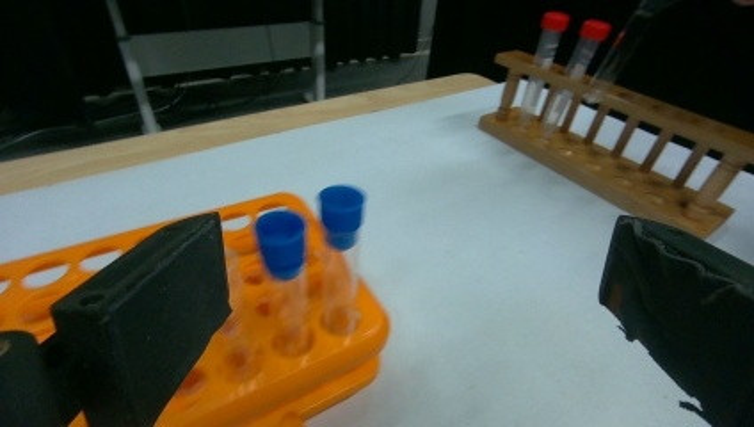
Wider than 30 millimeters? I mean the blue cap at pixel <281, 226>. no
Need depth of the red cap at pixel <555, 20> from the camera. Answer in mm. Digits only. 345
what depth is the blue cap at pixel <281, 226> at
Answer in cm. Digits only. 12.3
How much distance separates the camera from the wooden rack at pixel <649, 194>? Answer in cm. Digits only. 34.5
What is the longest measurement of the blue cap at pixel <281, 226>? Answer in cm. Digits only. 2.2
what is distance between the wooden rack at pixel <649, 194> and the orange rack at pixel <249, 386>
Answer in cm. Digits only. 36.4
